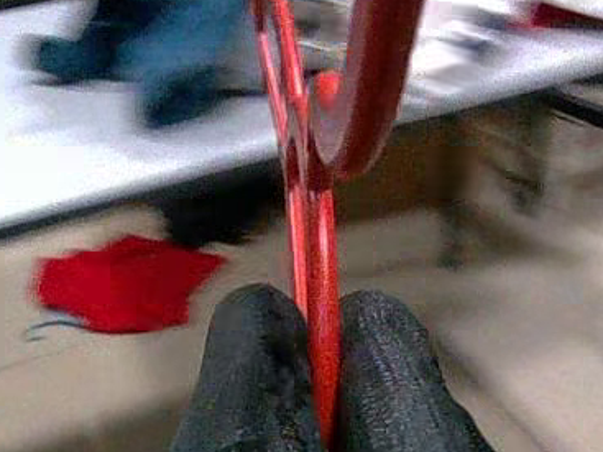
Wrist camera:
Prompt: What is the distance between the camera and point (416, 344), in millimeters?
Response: Maybe 76 millimeters.

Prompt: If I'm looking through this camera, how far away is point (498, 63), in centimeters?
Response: I'd say 52.5 centimeters.

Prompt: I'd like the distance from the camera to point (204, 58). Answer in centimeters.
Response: I'd say 47.9 centimeters.

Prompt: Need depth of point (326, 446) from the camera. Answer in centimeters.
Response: Around 7.0 centimeters.

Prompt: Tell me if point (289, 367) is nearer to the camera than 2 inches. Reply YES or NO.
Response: NO.

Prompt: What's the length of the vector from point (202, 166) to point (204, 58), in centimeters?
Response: It's about 8.7 centimeters.

